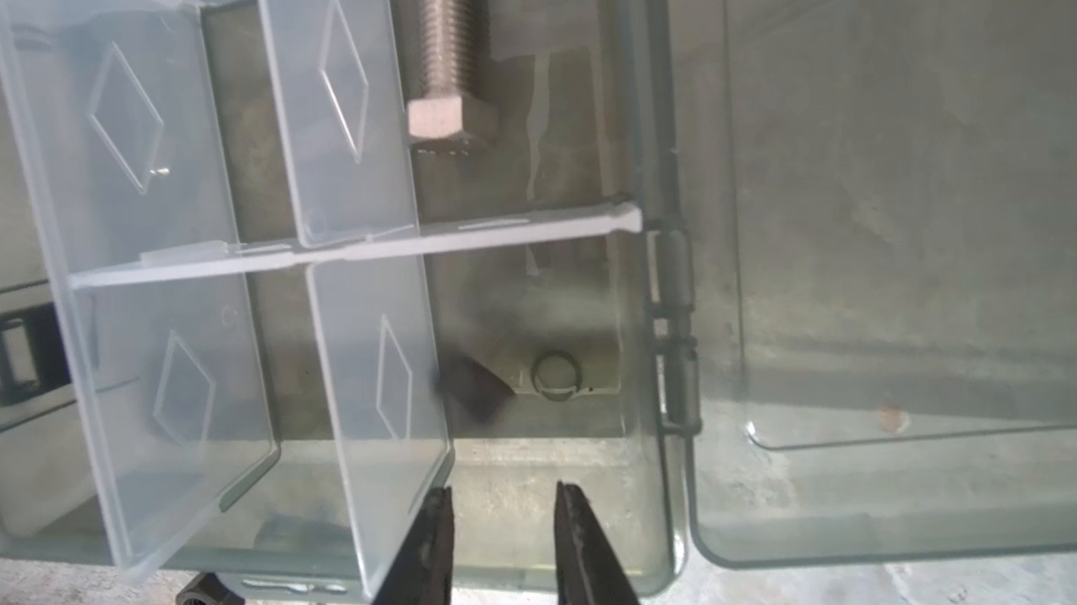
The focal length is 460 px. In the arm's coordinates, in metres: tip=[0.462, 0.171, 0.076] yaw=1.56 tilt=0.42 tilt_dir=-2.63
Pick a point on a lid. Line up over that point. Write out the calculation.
Lid: at (931, 106)
Where the gripper would land: (535, 400)
Error right in the image ≈ 0.100 m
Error up in the image ≈ 0.081 m
Image right, in the arm's axes = (cos(yaw), sin(yaw)) = (cos(1.56), sin(1.56)) = (0.011, 1.000)
Image up, in the arm's axes = (-sin(yaw), cos(yaw)) = (-1.000, 0.011)
Move = error right · image right + error up · image up = 0.100 · (0.011, 1.000) + 0.081 · (-1.000, 0.011) = (-0.080, 0.101) m
Target = tip + move = (0.462, 0.171) + (-0.080, 0.101) = (0.382, 0.272) m
Length of the move = √((-0.080)² + 0.101²) = 0.129 m
Lined up to begin with (within 0.02 m)? 0.129 ≥ 0.02, so no
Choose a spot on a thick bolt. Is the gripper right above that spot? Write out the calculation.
Thick bolt: at (451, 120)
Where the gripper would land: (535, 400)
Error right in the image ≈ -0.018 m
Error up in the image ≈ 0.079 m
Image right, in the arm's axes = (cos(yaw), sin(yaw)) = (cos(1.56), sin(1.56)) = (0.011, 1.000)
Image up, in the arm's axes = (-sin(yaw), cos(yaw)) = (-1.000, 0.011)
Move = error right · image right + error up · image up = -0.018 · (0.011, 1.000) + 0.079 · (-1.000, 0.011) = (-0.079, -0.017) m
Target = tip + move = (0.462, 0.171) + (-0.079, -0.017) = (0.383, 0.154) m
Length of the move = √((-0.079)² + (-0.017)²) = 0.081 m
Lined up (within 0.02 m)? 0.081 ≥ 0.02, so no
